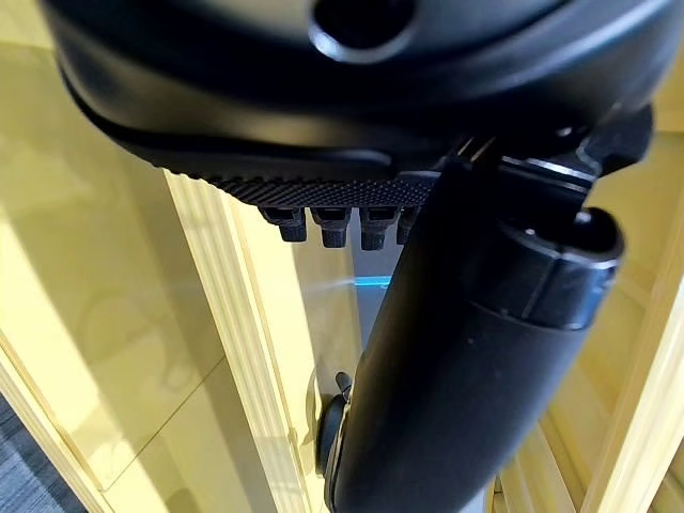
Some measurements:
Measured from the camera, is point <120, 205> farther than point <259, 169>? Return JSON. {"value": true}
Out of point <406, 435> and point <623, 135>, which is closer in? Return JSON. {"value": "point <623, 135>"}
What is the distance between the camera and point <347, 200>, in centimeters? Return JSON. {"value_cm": 8.7}
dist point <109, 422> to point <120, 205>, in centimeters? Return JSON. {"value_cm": 39.1}
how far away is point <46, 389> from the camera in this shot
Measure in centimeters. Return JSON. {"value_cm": 49.2}
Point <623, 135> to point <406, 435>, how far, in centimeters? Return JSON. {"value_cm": 7.3}
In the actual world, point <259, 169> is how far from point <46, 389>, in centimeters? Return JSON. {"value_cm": 65.6}
